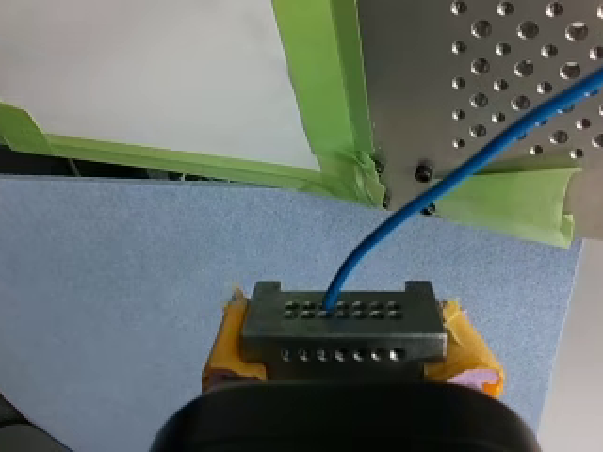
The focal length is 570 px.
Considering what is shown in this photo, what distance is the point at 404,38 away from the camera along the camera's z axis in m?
0.276

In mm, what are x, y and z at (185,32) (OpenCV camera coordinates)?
(-65, -109, 328)

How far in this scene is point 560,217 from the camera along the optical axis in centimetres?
30.3

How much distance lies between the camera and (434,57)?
10.91 inches

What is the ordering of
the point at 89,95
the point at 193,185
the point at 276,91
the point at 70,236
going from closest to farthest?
the point at 276,91 < the point at 89,95 < the point at 193,185 < the point at 70,236

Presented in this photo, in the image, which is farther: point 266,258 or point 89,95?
point 266,258

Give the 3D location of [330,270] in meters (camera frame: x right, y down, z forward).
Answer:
(0.024, 0.036, 0.462)

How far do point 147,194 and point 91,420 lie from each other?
0.414 meters

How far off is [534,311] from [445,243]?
9.8 centimetres

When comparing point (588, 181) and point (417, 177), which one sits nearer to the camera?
point (588, 181)

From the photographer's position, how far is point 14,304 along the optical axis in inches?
23.04

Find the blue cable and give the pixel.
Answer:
[530, 121]

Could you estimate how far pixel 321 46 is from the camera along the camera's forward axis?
29.7cm

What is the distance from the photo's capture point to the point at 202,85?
0.356m

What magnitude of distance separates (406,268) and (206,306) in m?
0.194

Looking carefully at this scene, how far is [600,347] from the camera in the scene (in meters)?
0.579

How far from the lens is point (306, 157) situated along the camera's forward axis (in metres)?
0.376

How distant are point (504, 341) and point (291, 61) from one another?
30.7 centimetres
